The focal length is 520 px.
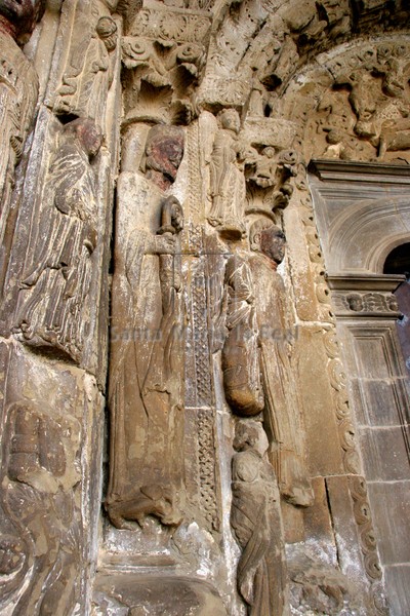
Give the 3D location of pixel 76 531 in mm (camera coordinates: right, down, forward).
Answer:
(-521, 903, 2100)

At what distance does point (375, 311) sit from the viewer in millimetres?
4727

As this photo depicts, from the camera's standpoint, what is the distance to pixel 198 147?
411cm

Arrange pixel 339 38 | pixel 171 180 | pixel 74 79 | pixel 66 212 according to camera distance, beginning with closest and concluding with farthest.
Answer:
pixel 66 212 < pixel 74 79 < pixel 171 180 < pixel 339 38

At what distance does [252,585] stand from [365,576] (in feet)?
3.88

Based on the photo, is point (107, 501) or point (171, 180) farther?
point (171, 180)

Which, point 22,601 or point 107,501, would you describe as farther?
point 107,501

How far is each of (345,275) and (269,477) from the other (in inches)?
93.2

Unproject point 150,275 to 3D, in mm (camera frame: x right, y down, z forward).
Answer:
(-334, -197, 3160)

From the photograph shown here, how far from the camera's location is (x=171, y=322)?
3.02m

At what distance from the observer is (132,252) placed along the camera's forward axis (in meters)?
3.17

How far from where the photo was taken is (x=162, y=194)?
3572mm

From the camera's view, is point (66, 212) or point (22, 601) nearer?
point (22, 601)

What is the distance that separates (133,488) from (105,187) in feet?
5.56

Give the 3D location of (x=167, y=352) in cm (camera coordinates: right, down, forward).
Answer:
(-21, 25, 294)

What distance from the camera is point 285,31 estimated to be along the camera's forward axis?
5184mm

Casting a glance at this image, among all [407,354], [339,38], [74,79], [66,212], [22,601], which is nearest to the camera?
[22,601]

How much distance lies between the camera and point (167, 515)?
2580 millimetres

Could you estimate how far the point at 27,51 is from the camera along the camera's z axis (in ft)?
10.1

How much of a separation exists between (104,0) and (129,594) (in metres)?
3.71

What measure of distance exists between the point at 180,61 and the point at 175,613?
357cm

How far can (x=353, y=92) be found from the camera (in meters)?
5.90

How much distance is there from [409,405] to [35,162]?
136 inches
